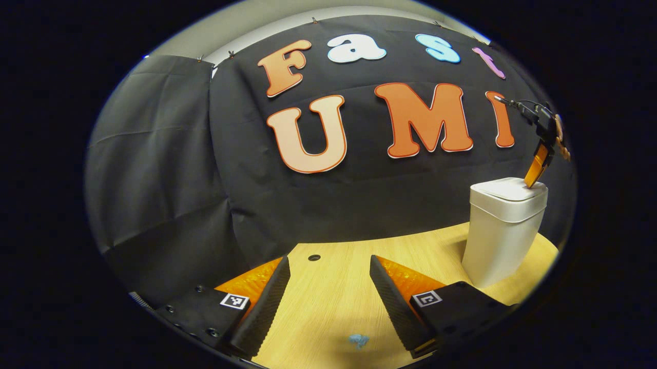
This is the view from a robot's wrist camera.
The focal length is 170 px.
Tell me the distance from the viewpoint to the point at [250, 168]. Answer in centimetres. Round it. 65 cm.
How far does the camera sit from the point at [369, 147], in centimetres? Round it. 56 cm.
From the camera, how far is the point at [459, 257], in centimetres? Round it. 39 cm.
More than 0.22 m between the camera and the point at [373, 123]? Yes.
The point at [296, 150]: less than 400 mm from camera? No.
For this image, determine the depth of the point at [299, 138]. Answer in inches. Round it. 24 in.
